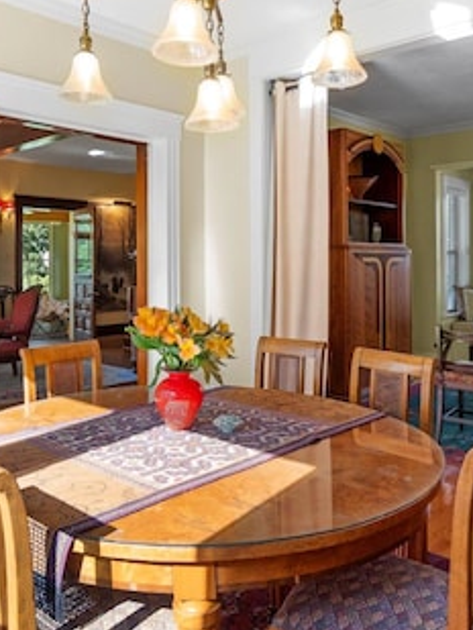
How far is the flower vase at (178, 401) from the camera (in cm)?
182.2
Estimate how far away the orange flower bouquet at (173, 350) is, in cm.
184.1
